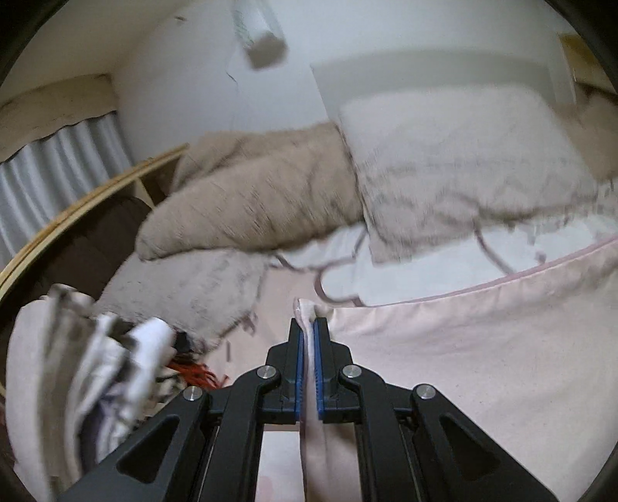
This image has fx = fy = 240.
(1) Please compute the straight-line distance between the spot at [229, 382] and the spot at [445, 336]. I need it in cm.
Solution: Roughly 26.7 centimeters.
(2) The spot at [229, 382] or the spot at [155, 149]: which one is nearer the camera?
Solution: The spot at [229, 382].
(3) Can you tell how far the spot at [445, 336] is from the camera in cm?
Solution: Roughly 14.9 centimeters.
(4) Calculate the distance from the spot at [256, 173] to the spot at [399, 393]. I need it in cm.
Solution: Roughly 44.3 centimeters.
